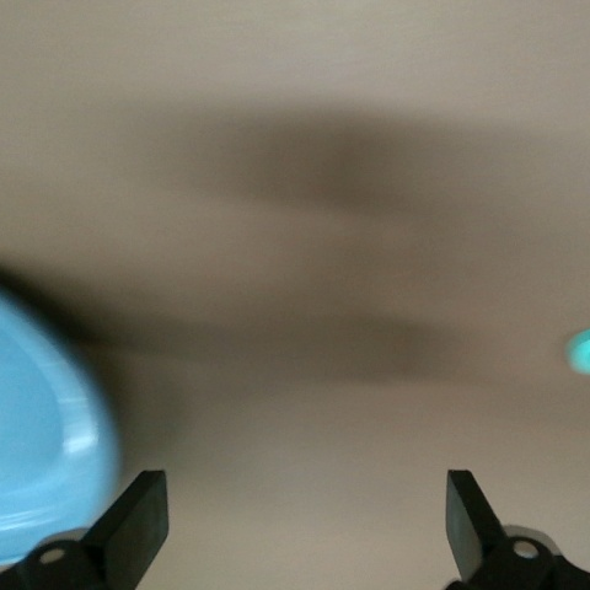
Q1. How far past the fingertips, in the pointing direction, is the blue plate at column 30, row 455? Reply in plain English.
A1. The fingertips would come level with the blue plate at column 30, row 455 after a forward move of 9.3 centimetres.

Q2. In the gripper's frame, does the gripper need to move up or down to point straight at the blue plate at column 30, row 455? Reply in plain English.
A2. For pointing at the blue plate at column 30, row 455, the required vertical shift in the gripper's frame is down.

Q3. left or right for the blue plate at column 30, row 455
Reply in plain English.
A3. Aligning the TCP with the blue plate at column 30, row 455 requires a shift to the left.

